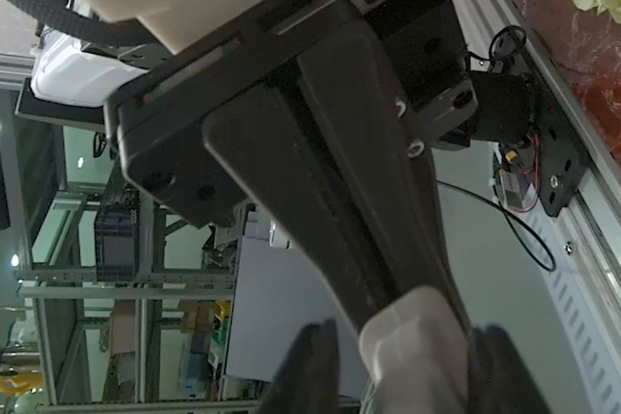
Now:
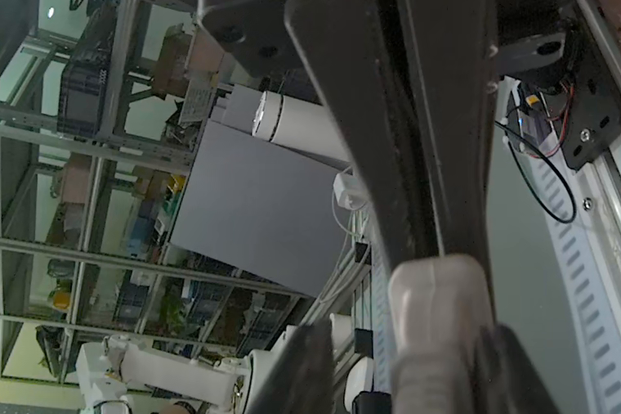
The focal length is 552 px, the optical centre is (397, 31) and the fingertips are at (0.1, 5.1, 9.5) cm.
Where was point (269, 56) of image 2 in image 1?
[208, 197]
